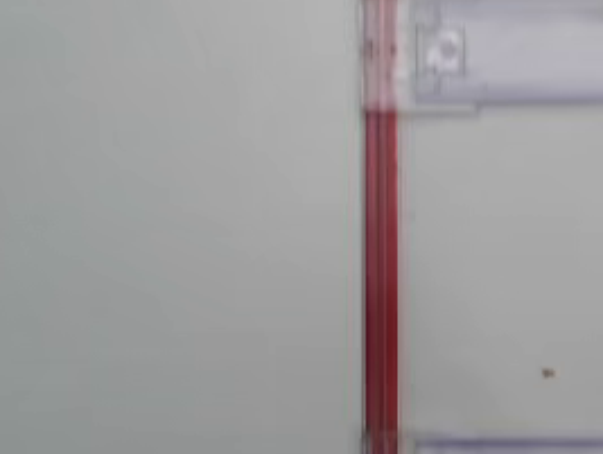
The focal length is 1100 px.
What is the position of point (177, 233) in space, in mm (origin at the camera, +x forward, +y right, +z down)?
(356, -39, 2)

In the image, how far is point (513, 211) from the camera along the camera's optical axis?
338mm

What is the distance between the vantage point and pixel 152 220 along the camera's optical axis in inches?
14.06

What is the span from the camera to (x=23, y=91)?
36.5 centimetres

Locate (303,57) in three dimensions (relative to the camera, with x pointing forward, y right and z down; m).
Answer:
(0.350, 0.001, -0.053)

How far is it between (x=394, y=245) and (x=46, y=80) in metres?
0.124

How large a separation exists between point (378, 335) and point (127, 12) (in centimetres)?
13.0

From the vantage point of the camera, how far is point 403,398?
0.343 m

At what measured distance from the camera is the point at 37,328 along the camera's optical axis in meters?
0.363

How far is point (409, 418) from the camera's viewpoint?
1.124ft

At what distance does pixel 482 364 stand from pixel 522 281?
0.029 meters

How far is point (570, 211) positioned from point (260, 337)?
105 mm

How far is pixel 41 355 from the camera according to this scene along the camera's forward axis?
14.29 inches

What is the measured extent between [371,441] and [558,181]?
0.327 ft

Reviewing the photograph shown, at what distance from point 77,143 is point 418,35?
4.49 inches

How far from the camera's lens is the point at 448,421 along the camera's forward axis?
340 mm

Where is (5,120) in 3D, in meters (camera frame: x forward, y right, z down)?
(0.366, -0.095, -0.034)

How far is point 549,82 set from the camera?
336mm

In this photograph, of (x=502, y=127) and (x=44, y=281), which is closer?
(x=502, y=127)
